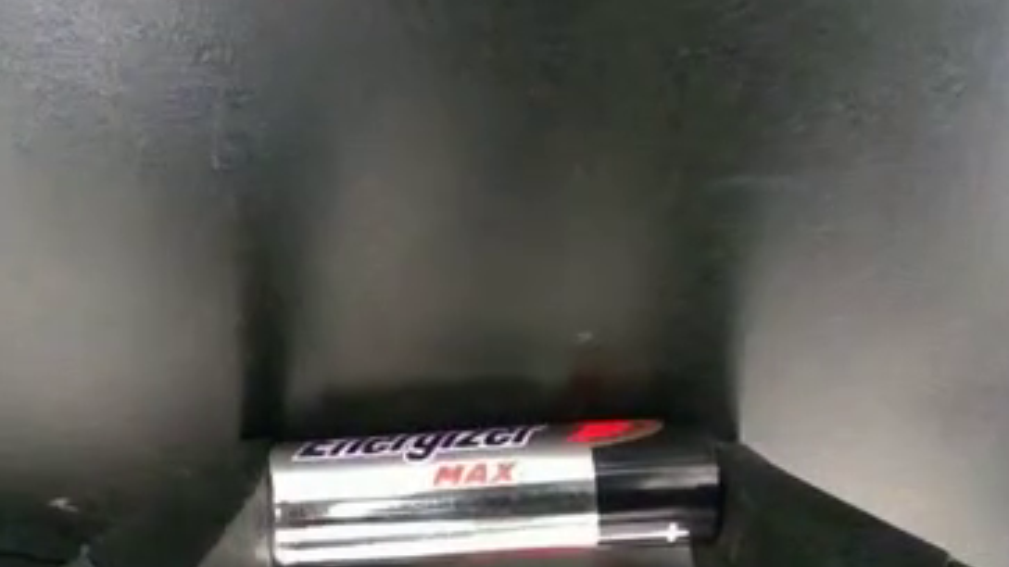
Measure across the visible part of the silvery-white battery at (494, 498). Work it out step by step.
Actual span ~ 1.4 cm
Edge pixels: (490, 430), (498, 552)
Span in pixels = sqrt((498 - 490)**2 + (552 - 430)**2) = 122 px
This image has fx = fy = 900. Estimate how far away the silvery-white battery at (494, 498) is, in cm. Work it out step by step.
Distance from the camera = focal length * actual span / span in pixels = 900 * 1.4 / 122 = 10.3 cm
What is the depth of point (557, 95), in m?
0.088
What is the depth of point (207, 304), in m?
0.101
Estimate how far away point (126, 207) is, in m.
0.095
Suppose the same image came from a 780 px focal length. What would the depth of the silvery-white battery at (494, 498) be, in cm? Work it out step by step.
Distance from the camera = focal length * actual span / span in pixels = 780 * 1.4 / 122 = 9.0 cm
